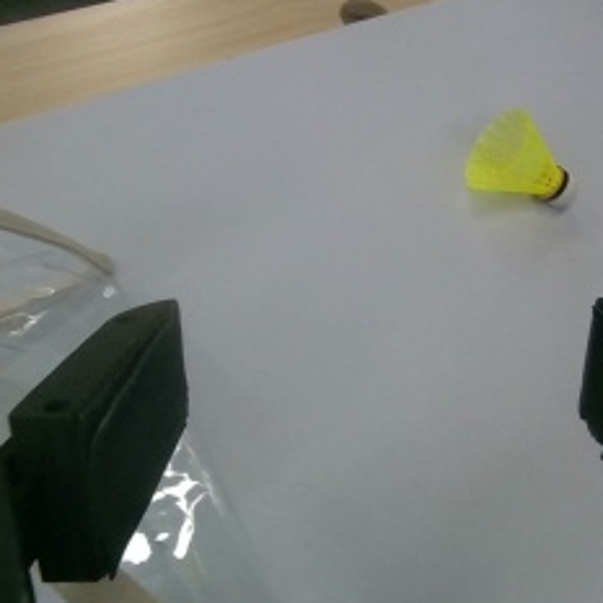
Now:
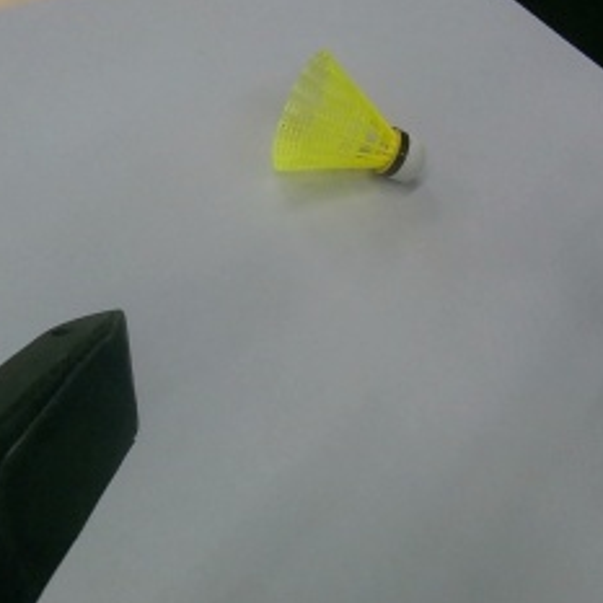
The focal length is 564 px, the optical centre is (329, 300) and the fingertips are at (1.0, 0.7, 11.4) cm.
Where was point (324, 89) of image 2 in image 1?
[512, 132]
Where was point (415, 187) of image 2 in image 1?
[563, 211]
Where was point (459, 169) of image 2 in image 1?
[601, 202]
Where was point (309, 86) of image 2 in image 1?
[501, 129]
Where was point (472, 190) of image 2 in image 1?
out of view
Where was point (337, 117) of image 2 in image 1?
[518, 155]
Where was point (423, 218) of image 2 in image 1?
[565, 235]
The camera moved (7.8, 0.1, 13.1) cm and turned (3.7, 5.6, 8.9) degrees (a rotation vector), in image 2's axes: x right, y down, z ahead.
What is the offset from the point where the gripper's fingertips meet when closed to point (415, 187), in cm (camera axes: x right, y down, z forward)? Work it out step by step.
In image 1: (563, 211)
Lens distortion: small
With the camera's turn undone = (563, 211) rotated by (-3.7, -5.6, -8.9) degrees = (486, 221)
Parallax in x = 486 - 415 = 71 px
Pixels from centre = 486 - 329 = 157 px
Depth = (focal length × move right - pixels from centre × move ahead) / parallax = (564 × 7.8 - 157 × 13.1) / 71 = (4399.2 - 2056.7) / 71 = 2342.5 / 71 = 33.0 cm
Right of the camera = (x - centre x) × depth / focal length = (415 - 329) × 33.0 / 564 = 5.0 cm
Down from the camera = (y - centre y) × depth / focal length = (187 - 300) × 33.0 / 564 = -6.6 cm
Offset = (right, down, depth) - fingertips = (5.0, -6.6, 33.0) - (1.0, 0.7, 11.4) = (4.0, -7.3, 21.6) cm
Would closing now pinch that exact spot? no
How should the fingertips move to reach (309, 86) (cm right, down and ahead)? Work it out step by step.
In image 1: (501, 129)
Lens distortion: small
With the camera's turn undone = (501, 129) rotated by (-3.7, -5.6, -8.9) degrees = (416, 152)
Parallax in x = 416 - 309 = 107 px
Pixels from centre = 416 - 329 = 87 px
Depth = (focal length × move right - pixels from centre × move ahead) / parallax = (564 × 7.8 - 87 × 13.1) / 107 = (4399.2 - 1139.7) / 107 = 3259.5 / 107 = 30.5 cm
Right of the camera = (x - centre x) × depth / focal length = (309 - 329) × 30.5 / 564 = -1.1 cm
Down from the camera = (y - centre y) × depth / focal length = (86 - 300) × 30.5 / 564 = -11.6 cm
Offset = (right, down, depth) - fingertips = (-1.1, -11.6, 30.5) - (1.0, 0.7, 11.4) = (-2.1, -12.3, 19.1) cm
Would closing now pinch that exact spot? no
